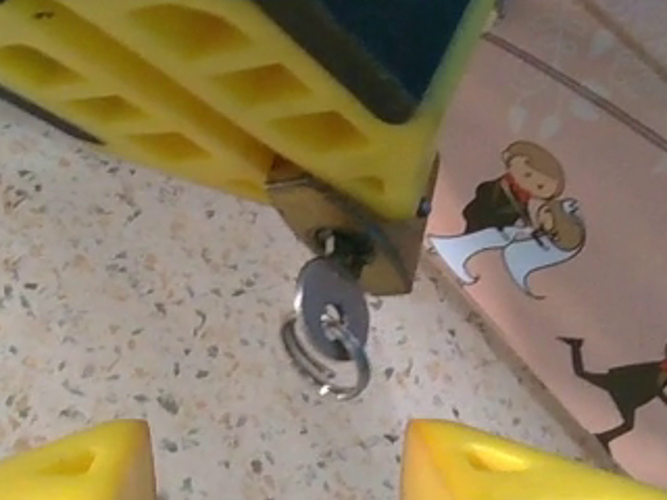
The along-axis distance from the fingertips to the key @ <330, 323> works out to 20 mm.
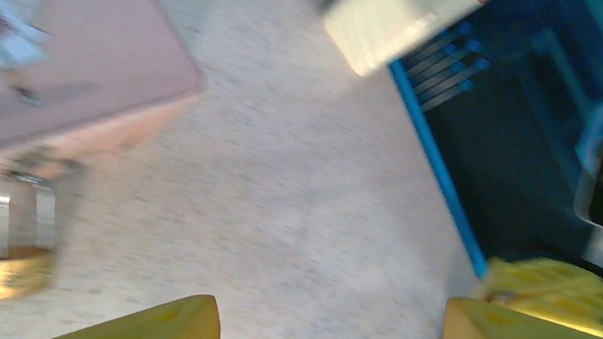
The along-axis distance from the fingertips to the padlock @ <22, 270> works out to 106 mm.
